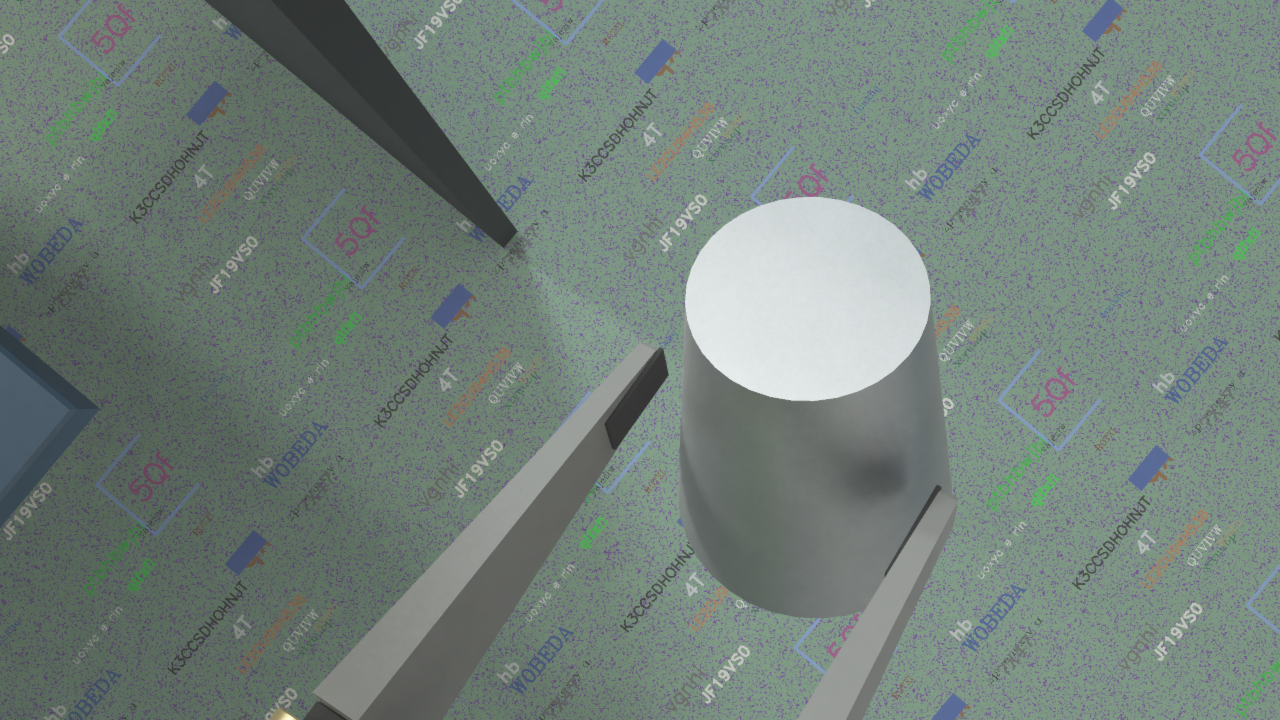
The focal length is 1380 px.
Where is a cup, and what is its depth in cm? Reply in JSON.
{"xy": [808, 405], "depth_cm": 28.2}
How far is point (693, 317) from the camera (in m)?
0.29
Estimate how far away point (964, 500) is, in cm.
122.8
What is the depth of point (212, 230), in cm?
123.4
